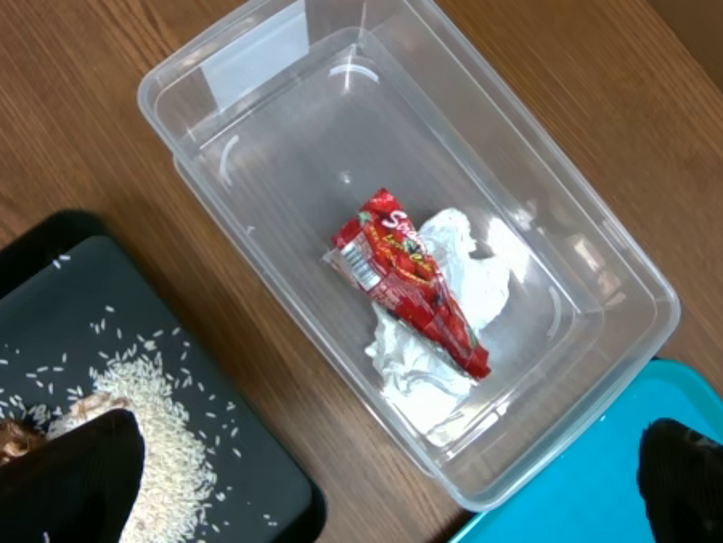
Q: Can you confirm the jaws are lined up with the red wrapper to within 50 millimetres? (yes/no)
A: no
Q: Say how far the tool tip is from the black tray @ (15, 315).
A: roughly 371 millimetres
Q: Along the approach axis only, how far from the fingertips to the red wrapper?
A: roughly 231 millimetres
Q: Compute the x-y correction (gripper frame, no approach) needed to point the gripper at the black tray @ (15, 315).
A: left by 263 millimetres, down by 122 millimetres
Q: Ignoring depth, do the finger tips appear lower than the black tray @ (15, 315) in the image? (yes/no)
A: yes
